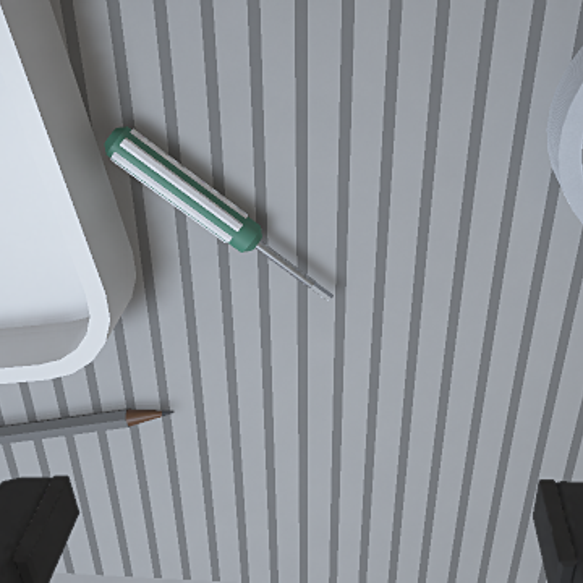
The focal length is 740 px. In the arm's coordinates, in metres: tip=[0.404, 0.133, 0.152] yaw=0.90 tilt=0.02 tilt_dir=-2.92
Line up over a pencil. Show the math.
Pencil: pixel (42, 429)
Where the gripper would land: (359, 93)
Gap right in the picture ≈ -0.153 m
Gap up in the picture ≈ -0.162 m
Picture right, in the arm's axes = (cos(yaw), sin(yaw)) = (cos(0.90), sin(0.90)) = (0.622, 0.783)
Picture up, in the arm's axes = (-sin(yaw), cos(yaw)) = (-0.783, 0.622)
Move = gap right × picture right + gap up × picture up = -0.153 × (0.622, 0.783) + (-0.162) × (-0.783, 0.622) = (0.032, -0.221) m
Goal = tip + move = (0.404, 0.133) + (0.032, -0.221) = (0.436, -0.088) m
Distance to move = √(0.032² + (-0.221)²) = 0.223 m
Lined up before the move (within 0.02 m)? 0.223 ≥ 0.02, so no
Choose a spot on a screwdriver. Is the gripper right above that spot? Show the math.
Screwdriver: pixel (195, 198)
Where the gripper would land: (359, 93)
Gap right in the picture ≈ -0.063 m
Gap up in the picture ≈ -0.038 m
Picture right, in the arm's axes = (cos(yaw), sin(yaw)) = (cos(0.90), sin(0.90)) = (0.622, 0.783)
Picture up, in the arm's axes = (-sin(yaw), cos(yaw)) = (-0.783, 0.622)
Move = gap right × picture right + gap up × picture up = -0.063 × (0.622, 0.783) + (-0.038) × (-0.783, 0.622) = (-0.009, -0.073) m
Goal = tip + move = (0.404, 0.133) + (-0.009, -0.073) = (0.395, 0.060) m
Distance to move = √((-0.009)² + (-0.073)²) = 0.074 m
Lined up (within 0.02 m)? 0.074 ≥ 0.02, so no
